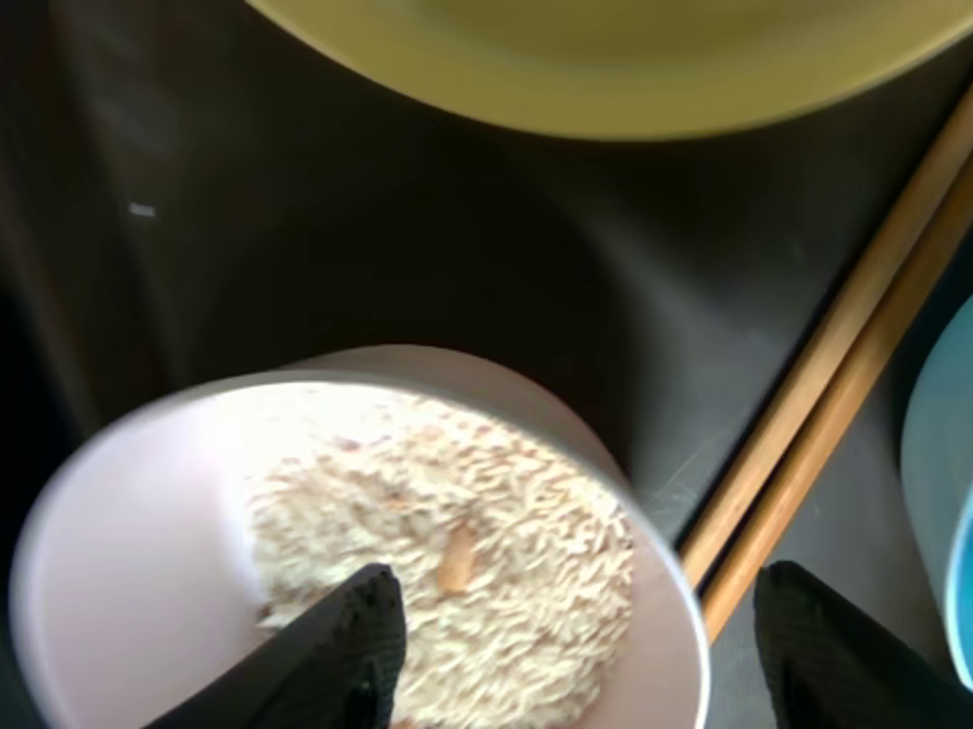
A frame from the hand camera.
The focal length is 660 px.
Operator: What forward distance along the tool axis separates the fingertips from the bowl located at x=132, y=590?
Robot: Ignoring sideways offset, the bowl located at x=132, y=590 is ahead of the fingertips along the tool axis by 0.7 inches.
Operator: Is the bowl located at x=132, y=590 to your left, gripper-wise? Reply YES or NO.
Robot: YES
